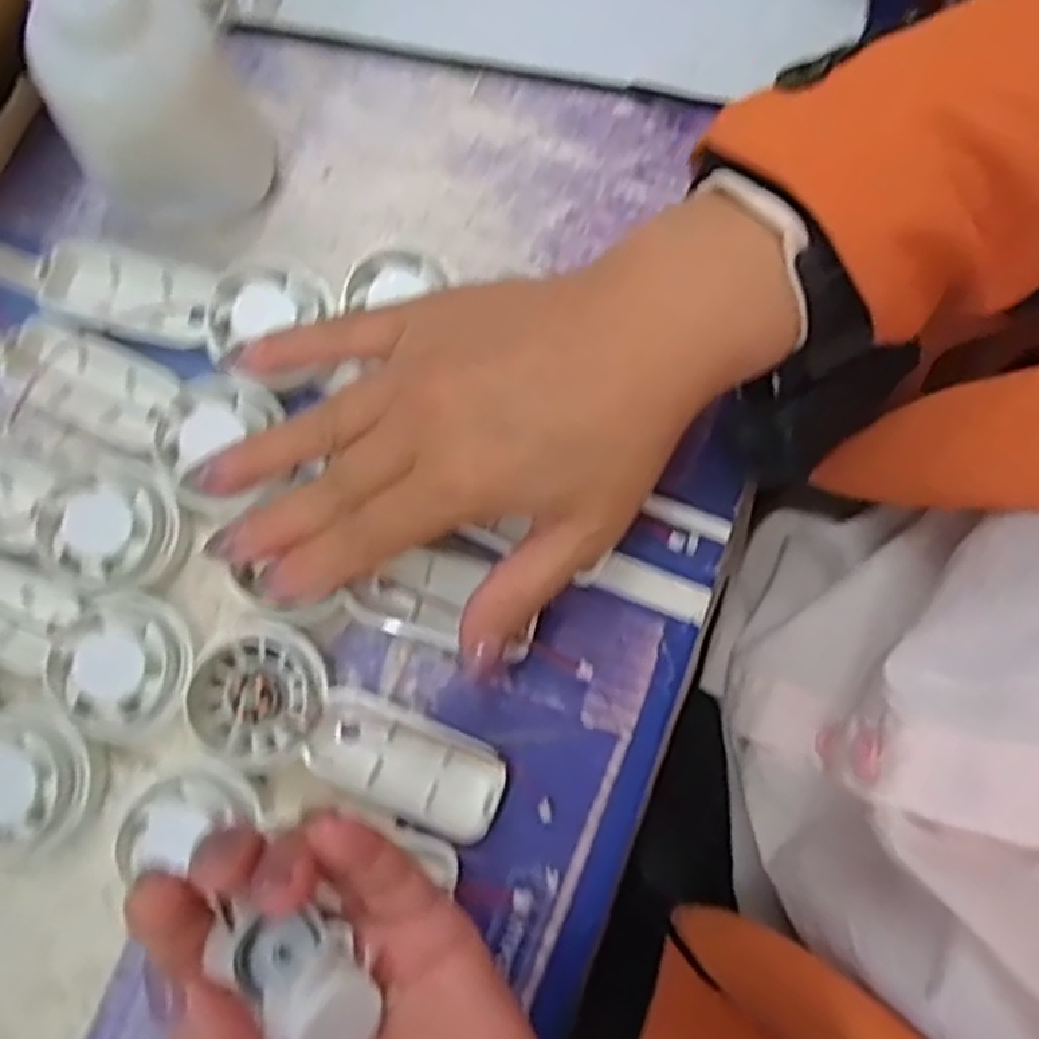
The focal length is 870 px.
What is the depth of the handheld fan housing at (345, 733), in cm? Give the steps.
Endpoints: (198, 661), (495, 819)
True span ≈ 11.6 cm
Apparent span = √((495 - 198)² + (819 - 661)²) = 336 px
Distance = focal length × true span / apparent span = 870 × 11.6 / 336 = 30.0 cm
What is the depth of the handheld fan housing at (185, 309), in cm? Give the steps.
Endpoints: (37, 271), (326, 316)
True span ≈ 11.2 cm
Apparent span = √((326 - 37)² + (316 - 271)²) = 292 px
Distance = focal length × true span / apparent span = 870 × 11.2 / 292 = 33.4 cm
